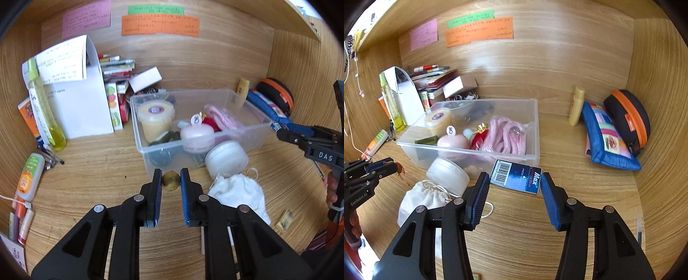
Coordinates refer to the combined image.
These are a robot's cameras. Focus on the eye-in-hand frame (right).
The barcode at x=501, y=173 is roughly 14 mm across.
As far as I can tell, the wooden desk at x=609, y=188 is 187 mm from the camera.
The barcode at x=501, y=173 and the wooden desk at x=609, y=188 are 205 mm apart.
